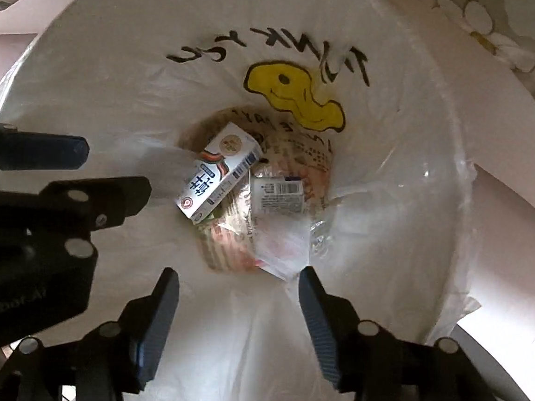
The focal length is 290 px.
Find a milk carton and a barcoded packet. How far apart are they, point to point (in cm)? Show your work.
Milk carton: at (222, 176), depth ≈ 33.0 cm
Barcoded packet: at (278, 192), depth ≈ 31.6 cm
Gap in the image plane ≈ 6.6 cm
Depth gap = 33.0 - 31.6 = 1.4 cm
Total distance = sqrt(gap in the image plane^2 + depth gap^2) = sqrt(6.6^2 + 1.4^2) = 6.7 cm
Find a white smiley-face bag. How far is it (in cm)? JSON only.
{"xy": [241, 390], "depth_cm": 14.7}
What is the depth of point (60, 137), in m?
0.12
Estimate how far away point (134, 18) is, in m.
0.14
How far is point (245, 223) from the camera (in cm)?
37.4
